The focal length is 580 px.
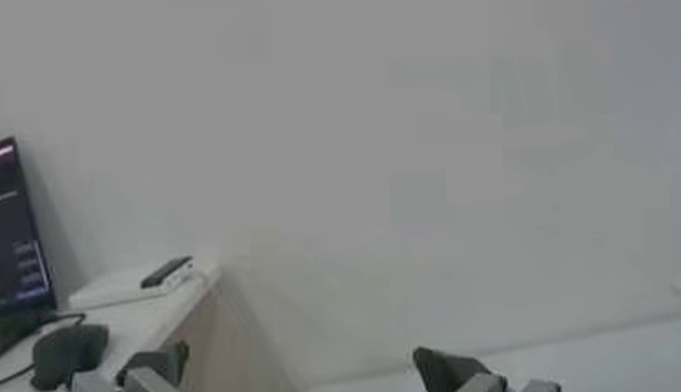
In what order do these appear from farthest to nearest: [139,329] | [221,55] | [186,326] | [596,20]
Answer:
[186,326] > [221,55] > [596,20] > [139,329]

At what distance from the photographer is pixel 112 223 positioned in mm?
789

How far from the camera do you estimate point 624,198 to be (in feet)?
2.268

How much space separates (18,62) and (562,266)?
0.765 metres

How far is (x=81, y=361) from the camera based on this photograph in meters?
0.513

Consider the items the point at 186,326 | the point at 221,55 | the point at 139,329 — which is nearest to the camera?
the point at 139,329

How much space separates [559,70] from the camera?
0.673m

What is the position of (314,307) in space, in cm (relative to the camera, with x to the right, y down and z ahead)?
(-3.7, 14.9, 76.8)

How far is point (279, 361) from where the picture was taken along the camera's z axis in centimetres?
79.1

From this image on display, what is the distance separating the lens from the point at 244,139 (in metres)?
0.739

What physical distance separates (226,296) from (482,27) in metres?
0.470

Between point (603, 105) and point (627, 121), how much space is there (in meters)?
0.032

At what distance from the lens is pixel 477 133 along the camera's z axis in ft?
2.291

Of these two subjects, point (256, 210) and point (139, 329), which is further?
point (256, 210)

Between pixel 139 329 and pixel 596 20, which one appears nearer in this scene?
pixel 139 329

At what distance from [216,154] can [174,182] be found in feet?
0.241

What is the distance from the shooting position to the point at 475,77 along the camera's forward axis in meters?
0.686

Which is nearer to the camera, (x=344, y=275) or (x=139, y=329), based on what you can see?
(x=139, y=329)

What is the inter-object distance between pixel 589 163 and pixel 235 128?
16.68 inches

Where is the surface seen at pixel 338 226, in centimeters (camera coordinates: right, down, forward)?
(-0.4, 4.0, 74.3)

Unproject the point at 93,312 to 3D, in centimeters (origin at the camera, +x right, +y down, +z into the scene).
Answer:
(-31.8, 14.9, 70.7)

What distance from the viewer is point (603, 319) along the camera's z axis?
720mm

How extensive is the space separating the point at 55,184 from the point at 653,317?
0.798m
